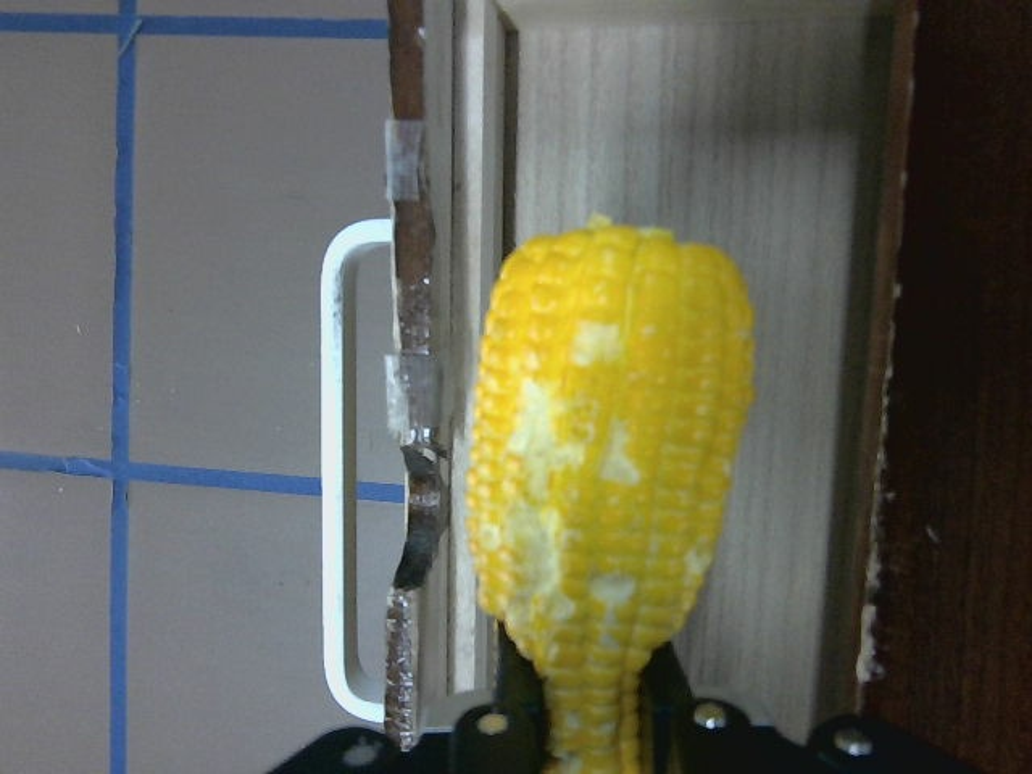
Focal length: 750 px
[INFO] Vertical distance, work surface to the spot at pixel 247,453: 0.0 cm
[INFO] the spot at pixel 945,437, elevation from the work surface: 21.1 cm
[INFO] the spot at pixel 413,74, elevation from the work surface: 19.2 cm
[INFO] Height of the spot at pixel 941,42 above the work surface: 21.0 cm
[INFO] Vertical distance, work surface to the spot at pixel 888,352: 21.0 cm
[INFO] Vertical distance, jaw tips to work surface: 22.8 cm
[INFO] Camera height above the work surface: 38.2 cm
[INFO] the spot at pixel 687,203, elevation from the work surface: 12.4 cm
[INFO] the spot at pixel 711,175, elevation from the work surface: 12.4 cm
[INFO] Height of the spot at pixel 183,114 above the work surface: 0.0 cm
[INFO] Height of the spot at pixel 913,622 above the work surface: 21.1 cm
